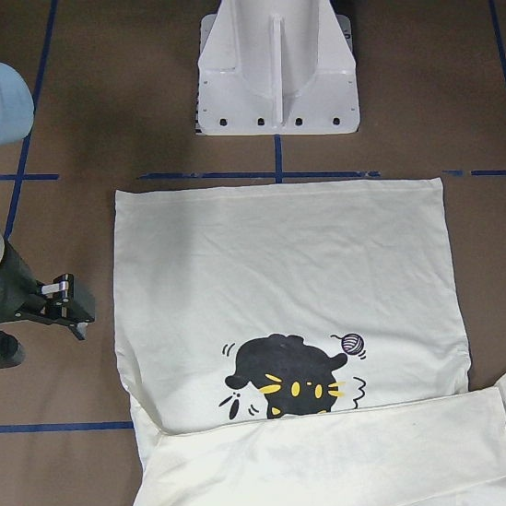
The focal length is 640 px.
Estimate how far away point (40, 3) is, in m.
1.128
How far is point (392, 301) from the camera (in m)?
0.912
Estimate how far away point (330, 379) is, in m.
0.859
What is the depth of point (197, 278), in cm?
91.7
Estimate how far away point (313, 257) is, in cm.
94.1
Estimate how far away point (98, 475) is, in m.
0.793
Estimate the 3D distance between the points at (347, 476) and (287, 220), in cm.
39.4
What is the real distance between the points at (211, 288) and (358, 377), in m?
0.247
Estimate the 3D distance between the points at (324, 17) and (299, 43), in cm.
6.1
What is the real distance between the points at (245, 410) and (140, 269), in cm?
26.2
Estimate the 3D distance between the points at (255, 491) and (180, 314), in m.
0.271
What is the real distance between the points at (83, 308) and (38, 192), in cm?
41.7
